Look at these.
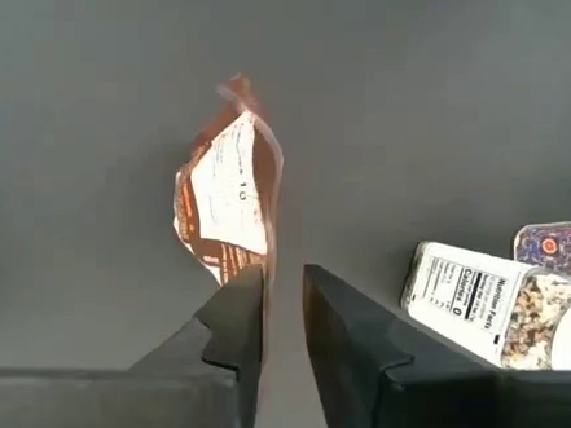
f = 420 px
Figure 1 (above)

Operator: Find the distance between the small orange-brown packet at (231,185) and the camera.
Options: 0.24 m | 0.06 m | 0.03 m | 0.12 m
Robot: 0.12 m
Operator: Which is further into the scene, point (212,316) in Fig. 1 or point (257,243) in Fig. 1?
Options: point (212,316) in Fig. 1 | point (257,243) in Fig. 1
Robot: point (257,243) in Fig. 1
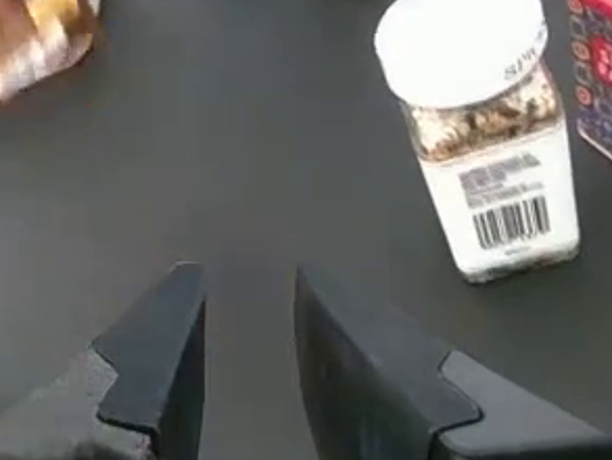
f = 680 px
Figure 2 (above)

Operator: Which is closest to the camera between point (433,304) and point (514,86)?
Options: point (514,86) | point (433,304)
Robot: point (514,86)
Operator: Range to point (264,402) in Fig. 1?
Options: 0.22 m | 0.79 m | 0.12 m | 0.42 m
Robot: 0.22 m
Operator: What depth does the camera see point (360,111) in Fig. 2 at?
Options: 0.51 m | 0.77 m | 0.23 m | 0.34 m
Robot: 0.34 m
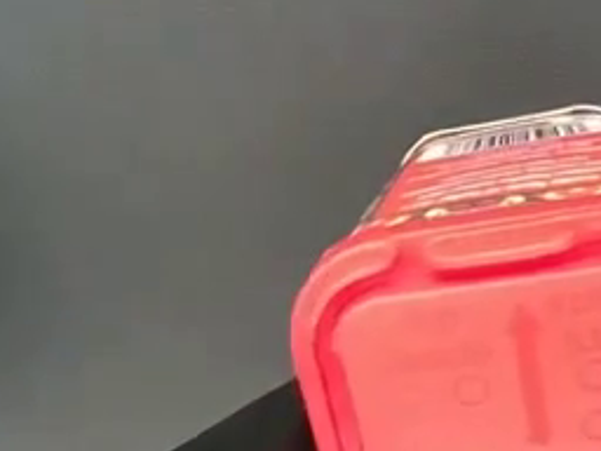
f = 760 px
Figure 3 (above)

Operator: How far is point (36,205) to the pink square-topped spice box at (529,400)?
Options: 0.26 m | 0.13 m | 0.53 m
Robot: 0.13 m
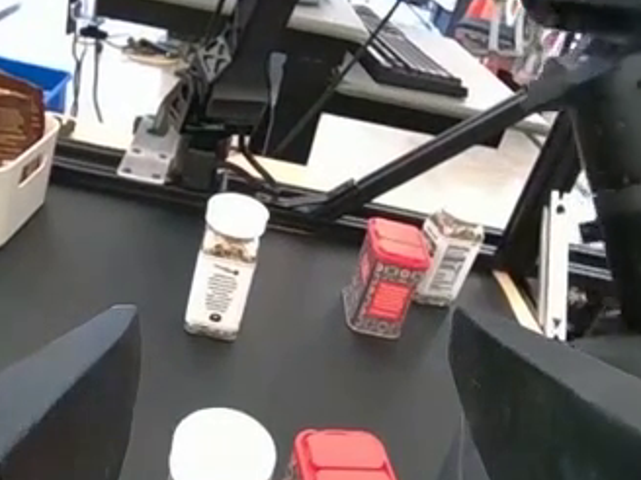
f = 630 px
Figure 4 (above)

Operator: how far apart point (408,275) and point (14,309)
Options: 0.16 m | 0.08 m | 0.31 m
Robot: 0.31 m
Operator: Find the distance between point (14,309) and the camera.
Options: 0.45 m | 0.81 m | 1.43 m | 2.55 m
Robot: 0.45 m
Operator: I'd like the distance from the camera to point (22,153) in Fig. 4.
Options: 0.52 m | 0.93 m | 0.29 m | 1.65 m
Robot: 0.52 m
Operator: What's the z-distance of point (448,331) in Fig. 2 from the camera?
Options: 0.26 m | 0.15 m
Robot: 0.26 m
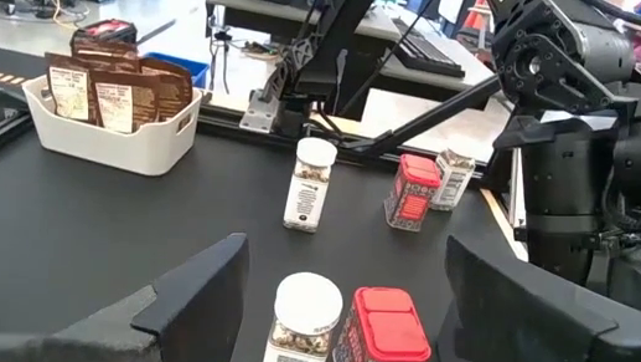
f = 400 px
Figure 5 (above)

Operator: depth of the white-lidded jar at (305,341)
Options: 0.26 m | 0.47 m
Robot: 0.26 m
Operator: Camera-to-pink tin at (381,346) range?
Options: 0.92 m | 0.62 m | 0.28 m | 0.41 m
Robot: 0.28 m
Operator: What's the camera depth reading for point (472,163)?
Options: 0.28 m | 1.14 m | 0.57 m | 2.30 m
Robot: 0.57 m
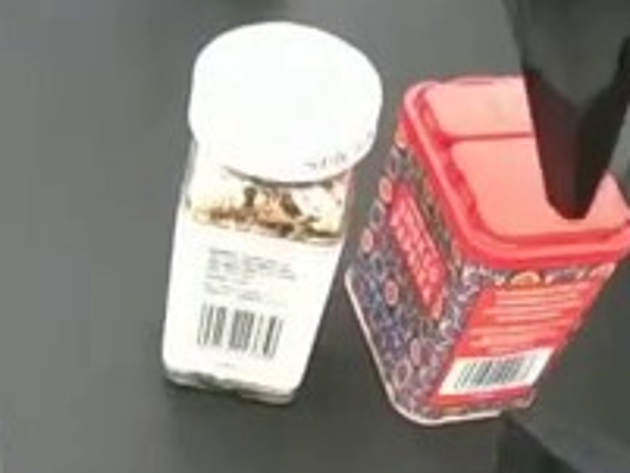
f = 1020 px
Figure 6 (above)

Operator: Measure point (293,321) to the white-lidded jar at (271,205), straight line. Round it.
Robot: 0.04 m
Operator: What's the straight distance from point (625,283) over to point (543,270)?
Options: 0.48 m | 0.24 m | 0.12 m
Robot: 0.12 m
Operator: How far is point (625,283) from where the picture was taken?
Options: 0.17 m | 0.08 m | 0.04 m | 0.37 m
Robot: 0.37 m
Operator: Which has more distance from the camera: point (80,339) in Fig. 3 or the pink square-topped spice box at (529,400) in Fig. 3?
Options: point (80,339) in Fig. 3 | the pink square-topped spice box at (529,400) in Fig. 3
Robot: point (80,339) in Fig. 3
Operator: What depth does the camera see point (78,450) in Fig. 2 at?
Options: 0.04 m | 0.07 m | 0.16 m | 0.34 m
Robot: 0.04 m
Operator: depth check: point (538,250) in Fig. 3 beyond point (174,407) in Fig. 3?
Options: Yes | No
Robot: No
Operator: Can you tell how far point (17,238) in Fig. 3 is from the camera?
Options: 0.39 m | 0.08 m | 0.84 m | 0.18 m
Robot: 0.18 m
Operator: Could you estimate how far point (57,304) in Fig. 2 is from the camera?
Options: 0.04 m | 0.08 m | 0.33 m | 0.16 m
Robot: 0.33 m
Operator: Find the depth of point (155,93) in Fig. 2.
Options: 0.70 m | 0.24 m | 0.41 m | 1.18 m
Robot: 0.41 m
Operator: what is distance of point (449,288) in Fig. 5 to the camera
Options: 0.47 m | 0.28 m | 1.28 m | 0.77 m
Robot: 0.47 m
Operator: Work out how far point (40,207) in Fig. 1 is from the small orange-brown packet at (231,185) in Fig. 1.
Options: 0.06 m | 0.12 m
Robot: 0.12 m
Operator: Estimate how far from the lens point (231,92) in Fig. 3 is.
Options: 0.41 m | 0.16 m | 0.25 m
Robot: 0.16 m
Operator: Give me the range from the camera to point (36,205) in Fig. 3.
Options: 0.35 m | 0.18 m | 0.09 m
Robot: 0.18 m
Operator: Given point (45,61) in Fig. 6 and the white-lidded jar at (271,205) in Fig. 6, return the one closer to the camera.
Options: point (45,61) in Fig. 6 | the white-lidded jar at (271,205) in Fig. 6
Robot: the white-lidded jar at (271,205) in Fig. 6
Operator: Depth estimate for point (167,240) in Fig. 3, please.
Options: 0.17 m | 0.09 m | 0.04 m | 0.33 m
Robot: 0.17 m
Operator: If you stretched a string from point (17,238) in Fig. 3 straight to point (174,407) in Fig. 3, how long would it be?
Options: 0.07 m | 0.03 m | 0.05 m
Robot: 0.05 m
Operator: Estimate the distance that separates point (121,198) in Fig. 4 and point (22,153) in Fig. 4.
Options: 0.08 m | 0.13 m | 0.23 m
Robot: 0.13 m
